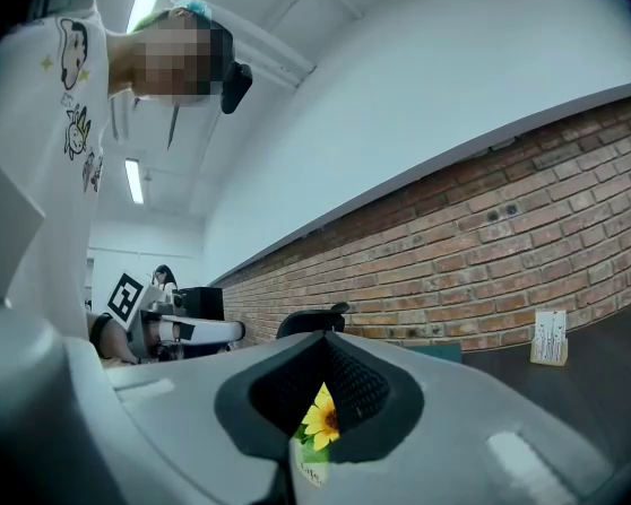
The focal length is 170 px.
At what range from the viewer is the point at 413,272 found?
1.957 ft

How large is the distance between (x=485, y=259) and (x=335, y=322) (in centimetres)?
55.5

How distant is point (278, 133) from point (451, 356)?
1.712m

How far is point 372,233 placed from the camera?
74.2 cm

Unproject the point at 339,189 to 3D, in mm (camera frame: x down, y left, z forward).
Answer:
(-282, -106, 728)

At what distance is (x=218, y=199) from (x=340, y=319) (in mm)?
2968

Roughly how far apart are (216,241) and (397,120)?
107.71 inches

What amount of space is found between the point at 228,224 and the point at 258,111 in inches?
54.80

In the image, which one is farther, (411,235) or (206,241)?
(206,241)

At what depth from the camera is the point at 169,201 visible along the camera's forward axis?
2831 millimetres

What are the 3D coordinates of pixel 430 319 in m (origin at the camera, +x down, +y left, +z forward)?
(0.247, -0.418, 0.529)

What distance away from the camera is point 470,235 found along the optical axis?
44.9cm

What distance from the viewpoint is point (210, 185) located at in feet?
8.828

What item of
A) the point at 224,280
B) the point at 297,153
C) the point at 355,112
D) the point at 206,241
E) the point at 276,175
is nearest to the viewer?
the point at 355,112

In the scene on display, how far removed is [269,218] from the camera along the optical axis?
3.914 feet

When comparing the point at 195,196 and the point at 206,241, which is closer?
the point at 195,196

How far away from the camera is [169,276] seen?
5.499 feet

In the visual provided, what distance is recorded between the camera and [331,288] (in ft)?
2.944

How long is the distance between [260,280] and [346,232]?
1.016 meters

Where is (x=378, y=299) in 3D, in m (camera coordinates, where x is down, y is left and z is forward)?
(0.206, -0.269, 0.696)

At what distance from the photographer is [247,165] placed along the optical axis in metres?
1.747

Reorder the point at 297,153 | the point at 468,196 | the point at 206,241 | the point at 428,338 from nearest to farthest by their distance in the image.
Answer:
1. the point at 468,196
2. the point at 428,338
3. the point at 297,153
4. the point at 206,241

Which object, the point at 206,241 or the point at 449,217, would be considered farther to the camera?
the point at 206,241
